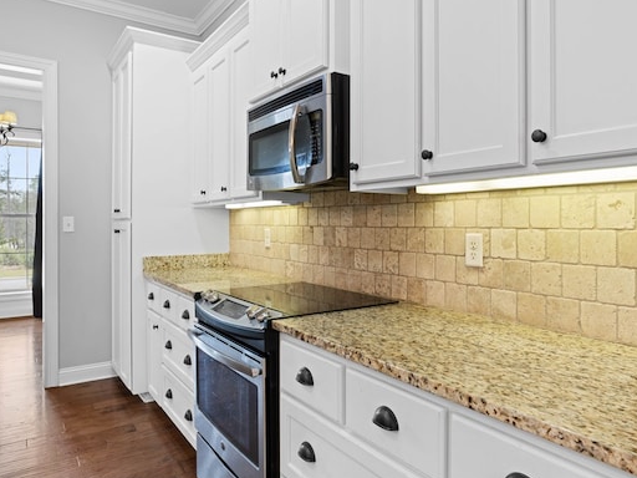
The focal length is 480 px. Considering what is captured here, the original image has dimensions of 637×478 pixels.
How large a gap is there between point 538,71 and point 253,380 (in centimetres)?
131

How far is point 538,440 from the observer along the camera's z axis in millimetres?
811

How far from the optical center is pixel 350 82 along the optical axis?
5.77 ft

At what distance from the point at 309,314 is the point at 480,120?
2.85 ft

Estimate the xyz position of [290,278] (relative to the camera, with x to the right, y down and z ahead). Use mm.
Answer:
(-161, 229, 2793)

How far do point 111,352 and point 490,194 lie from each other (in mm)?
3269

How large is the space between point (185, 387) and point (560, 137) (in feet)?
7.10

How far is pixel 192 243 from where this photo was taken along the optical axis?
3.48m

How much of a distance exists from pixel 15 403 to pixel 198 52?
8.65ft

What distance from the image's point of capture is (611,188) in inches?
49.9

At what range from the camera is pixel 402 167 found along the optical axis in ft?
4.98

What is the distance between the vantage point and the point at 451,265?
69.4 inches

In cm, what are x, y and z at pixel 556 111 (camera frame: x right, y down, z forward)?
(55, -30, 108)

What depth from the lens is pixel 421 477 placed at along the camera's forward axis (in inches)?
41.6

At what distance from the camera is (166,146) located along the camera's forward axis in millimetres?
3374

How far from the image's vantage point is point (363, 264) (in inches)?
87.1

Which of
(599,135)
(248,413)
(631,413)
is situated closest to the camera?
(631,413)

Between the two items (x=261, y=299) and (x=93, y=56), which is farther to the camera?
(x=93, y=56)

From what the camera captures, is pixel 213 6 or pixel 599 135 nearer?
pixel 599 135

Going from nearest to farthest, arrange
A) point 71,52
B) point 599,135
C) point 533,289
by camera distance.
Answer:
point 599,135
point 533,289
point 71,52

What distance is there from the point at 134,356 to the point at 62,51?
2286mm

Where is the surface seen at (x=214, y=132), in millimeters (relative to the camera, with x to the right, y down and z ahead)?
(-656, -675, 3062)

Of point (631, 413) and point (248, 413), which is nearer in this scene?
point (631, 413)
